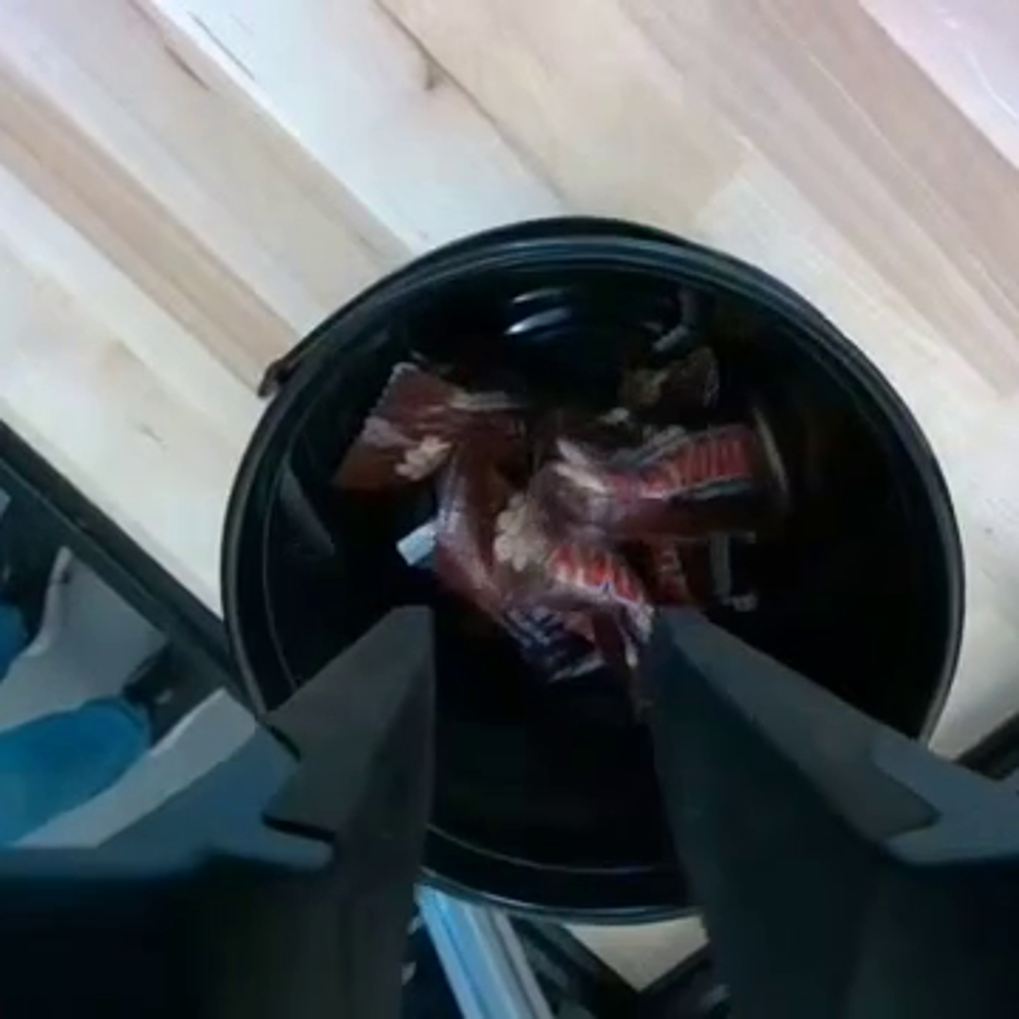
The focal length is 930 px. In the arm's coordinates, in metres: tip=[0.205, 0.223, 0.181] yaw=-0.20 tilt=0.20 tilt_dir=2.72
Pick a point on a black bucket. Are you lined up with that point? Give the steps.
Black bucket: pixel (878, 609)
Going straight down, the gripper lands at: (629, 394)
Offset right in the image ≈ 0.061 m
Offset up in the image ≈ -0.037 m
Image right, in the arm's axes = (cos(yaw), sin(yaw)) = (cos(-0.20), sin(-0.20)) = (0.980, -0.199)
Image up, in the arm's axes = (-sin(yaw), cos(yaw)) = (0.199, 0.980)
Move = offset right × image right + offset up × image up = 0.061 × (0.980, -0.199) + (-0.037) × (0.199, 0.980) = (0.052, -0.048) m
Goal = tip + move = (0.205, 0.223) + (0.052, -0.048) = (0.257, 0.175) m
Length of the move = √(0.052² + (-0.048)²) = 0.071 m
Lined up (within 0.02 m)? 0.071 ≥ 0.02, so no
